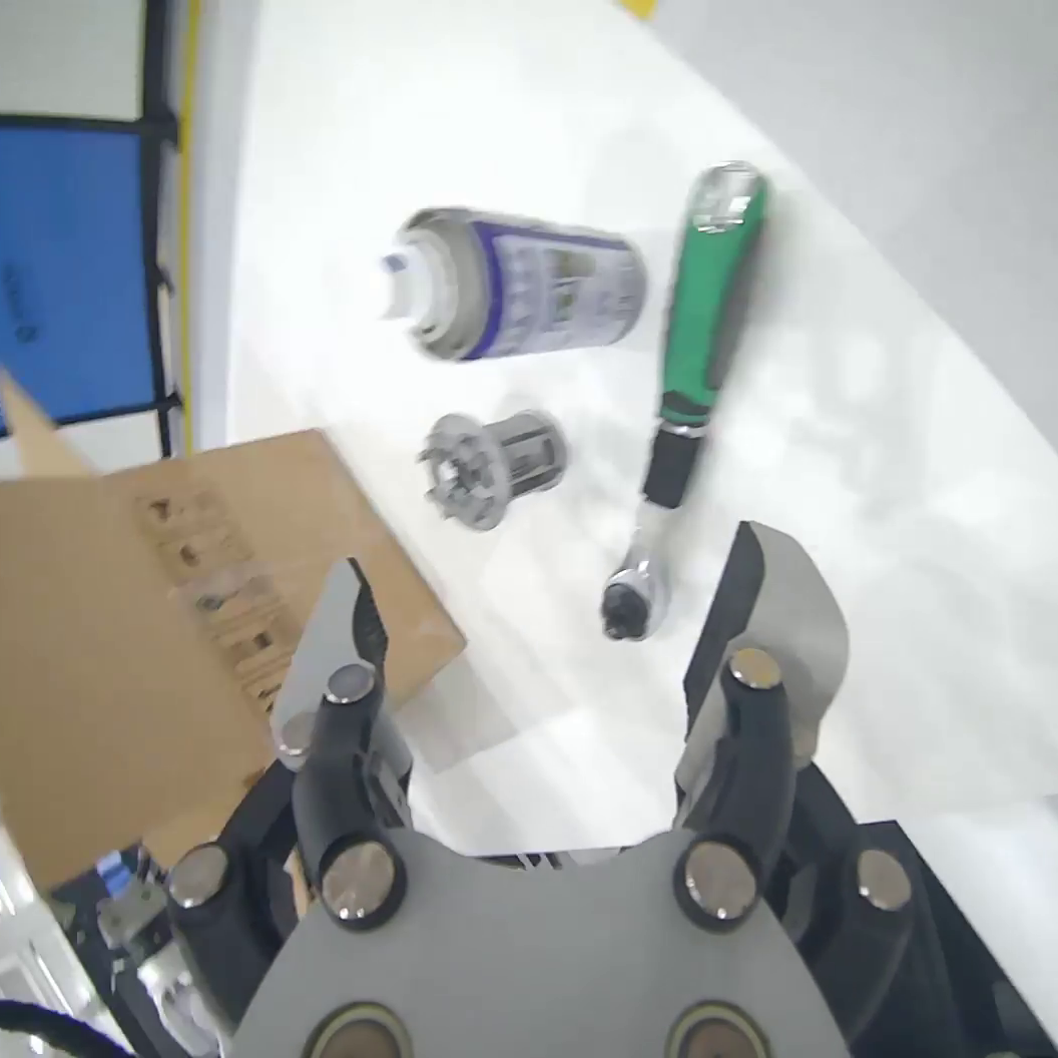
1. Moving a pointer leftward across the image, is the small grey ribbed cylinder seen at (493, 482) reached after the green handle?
yes
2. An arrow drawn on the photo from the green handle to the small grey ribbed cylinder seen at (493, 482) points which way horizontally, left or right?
left
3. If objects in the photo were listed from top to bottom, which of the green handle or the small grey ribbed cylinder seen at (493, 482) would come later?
the small grey ribbed cylinder
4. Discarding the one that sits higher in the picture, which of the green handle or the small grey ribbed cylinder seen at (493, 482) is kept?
the small grey ribbed cylinder
